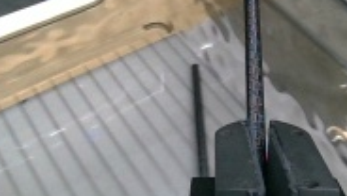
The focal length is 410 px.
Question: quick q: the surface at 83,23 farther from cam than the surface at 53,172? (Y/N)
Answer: Y.

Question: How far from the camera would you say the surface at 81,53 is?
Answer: About 245 millimetres.

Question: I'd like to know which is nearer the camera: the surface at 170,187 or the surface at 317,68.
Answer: Closer: the surface at 317,68

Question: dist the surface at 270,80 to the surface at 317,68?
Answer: Approximately 36 millimetres.

